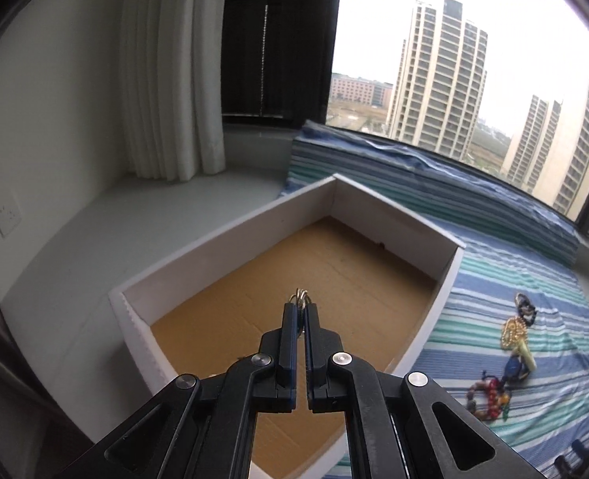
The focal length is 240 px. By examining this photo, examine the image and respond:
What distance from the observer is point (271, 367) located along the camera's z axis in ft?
0.25

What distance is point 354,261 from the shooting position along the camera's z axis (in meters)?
0.46

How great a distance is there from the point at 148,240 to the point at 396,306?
521mm

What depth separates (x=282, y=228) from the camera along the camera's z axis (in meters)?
0.47

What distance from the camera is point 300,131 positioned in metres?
0.66

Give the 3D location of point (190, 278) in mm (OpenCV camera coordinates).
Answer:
(-159, 59, 345)

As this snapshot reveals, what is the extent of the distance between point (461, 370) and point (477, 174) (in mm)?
636

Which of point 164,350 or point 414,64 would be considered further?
point 414,64

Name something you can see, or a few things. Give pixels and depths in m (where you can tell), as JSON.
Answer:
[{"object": "silver ring chain", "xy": [300, 294]}, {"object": "wall socket", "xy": [6, 216]}, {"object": "white box", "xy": [391, 214], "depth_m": 0.449}]

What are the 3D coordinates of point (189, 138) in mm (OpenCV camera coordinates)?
(-300, -290, 606)

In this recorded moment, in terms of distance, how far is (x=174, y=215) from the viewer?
21.51 inches

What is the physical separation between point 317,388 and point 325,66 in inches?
31.08

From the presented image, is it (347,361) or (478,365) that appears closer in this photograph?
(347,361)

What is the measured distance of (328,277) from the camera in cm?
42.2

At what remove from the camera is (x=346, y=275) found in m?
0.43

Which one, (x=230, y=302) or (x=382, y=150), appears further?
(x=382, y=150)

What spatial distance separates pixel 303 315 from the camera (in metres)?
0.12

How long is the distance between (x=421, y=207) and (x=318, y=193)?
0.34 meters
